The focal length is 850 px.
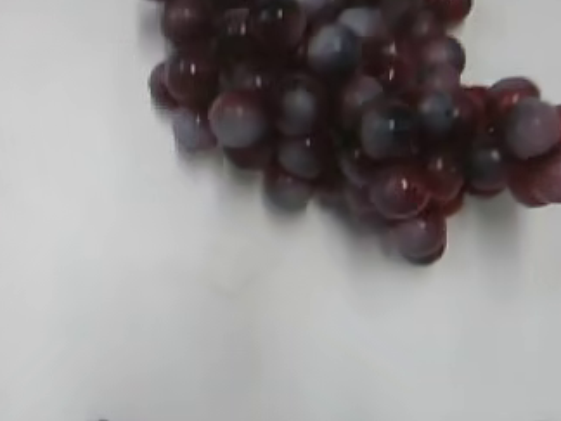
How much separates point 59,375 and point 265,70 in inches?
5.38

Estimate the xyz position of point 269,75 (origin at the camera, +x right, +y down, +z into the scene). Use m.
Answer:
(-0.004, -0.049, 0.313)

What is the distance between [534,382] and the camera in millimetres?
339

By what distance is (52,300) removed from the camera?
12.77 inches

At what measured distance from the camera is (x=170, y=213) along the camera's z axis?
336 mm

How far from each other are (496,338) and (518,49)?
0.409 ft

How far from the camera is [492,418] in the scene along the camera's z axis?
1.096 feet

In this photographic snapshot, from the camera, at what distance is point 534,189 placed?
28.6 centimetres

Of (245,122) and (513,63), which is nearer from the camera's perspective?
(245,122)

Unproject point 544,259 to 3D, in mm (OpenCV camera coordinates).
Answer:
(110, 20, 349)

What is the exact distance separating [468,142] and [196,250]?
11.3cm

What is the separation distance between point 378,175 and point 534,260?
10.4cm

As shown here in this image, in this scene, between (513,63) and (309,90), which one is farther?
(513,63)

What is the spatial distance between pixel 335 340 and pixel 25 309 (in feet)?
0.39

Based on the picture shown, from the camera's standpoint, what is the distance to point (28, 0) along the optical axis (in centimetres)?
34.7

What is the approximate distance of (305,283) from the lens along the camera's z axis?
33.5 centimetres

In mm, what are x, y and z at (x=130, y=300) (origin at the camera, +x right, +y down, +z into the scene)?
(-58, 35, 327)

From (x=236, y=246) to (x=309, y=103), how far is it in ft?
0.23

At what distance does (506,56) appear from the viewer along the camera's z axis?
366mm

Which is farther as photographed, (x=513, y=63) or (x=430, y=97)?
(x=513, y=63)

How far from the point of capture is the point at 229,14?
31.9 cm
